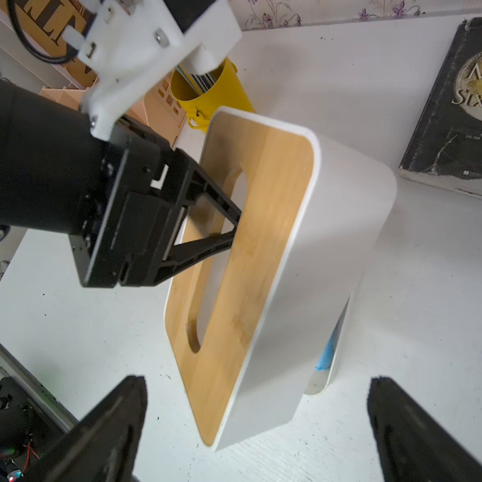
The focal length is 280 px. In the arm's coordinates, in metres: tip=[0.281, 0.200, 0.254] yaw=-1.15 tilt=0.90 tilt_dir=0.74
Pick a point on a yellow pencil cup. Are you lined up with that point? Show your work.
Yellow pencil cup: pixel (226, 93)
Where the gripper would land if lowered straight down: (302, 374)
Error right in the image ≈ -0.103 m
Error up in the image ≈ 0.317 m
Image right, in the arm's axes = (cos(yaw), sin(yaw)) = (cos(-1.15), sin(-1.15)) = (0.408, -0.913)
Image up, in the arm's axes = (-sin(yaw), cos(yaw)) = (0.913, 0.408)
Move = error right × image right + error up × image up = -0.103 × (0.408, -0.913) + 0.317 × (0.913, 0.408) = (0.247, 0.223) m
New position = tip + move = (0.281, 0.200) + (0.247, 0.223) = (0.528, 0.423) m
Distance to move = √(0.247² + 0.223²) = 0.333 m
Lined up (within 0.02 m)? 0.333 ≥ 0.02, so no
